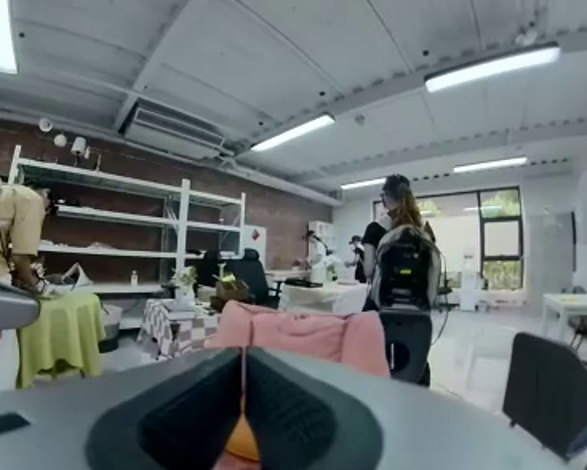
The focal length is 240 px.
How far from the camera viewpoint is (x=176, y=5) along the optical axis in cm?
122.9

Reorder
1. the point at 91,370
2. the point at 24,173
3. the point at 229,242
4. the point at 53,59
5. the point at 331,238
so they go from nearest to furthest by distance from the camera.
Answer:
1. the point at 91,370
2. the point at 53,59
3. the point at 24,173
4. the point at 229,242
5. the point at 331,238

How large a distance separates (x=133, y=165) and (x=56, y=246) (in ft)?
5.199

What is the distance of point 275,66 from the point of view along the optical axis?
205.6 cm

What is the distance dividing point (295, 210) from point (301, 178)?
73.7 cm

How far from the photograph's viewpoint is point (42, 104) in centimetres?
180.1

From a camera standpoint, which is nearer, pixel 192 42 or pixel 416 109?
pixel 192 42

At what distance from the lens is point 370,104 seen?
2413mm

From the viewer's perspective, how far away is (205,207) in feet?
12.114

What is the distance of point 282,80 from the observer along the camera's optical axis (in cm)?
228.3

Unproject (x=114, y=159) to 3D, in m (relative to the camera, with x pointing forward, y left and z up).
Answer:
(2.593, 2.358, 1.028)

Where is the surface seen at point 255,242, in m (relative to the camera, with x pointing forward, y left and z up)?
(3.768, 0.596, -0.117)

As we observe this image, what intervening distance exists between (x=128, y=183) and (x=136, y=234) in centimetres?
81.3

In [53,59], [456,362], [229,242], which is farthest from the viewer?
[229,242]

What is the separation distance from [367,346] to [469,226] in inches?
205.04

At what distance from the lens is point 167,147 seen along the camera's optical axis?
9.833ft

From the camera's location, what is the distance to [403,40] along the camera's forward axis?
1.719m

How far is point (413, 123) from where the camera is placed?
3.141 meters

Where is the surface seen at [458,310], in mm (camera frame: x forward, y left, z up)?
(4657, -3472, -1565)

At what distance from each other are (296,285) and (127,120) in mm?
2884

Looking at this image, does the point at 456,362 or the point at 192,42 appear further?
the point at 456,362

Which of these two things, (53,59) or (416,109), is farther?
(416,109)

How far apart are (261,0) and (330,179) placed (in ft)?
12.931
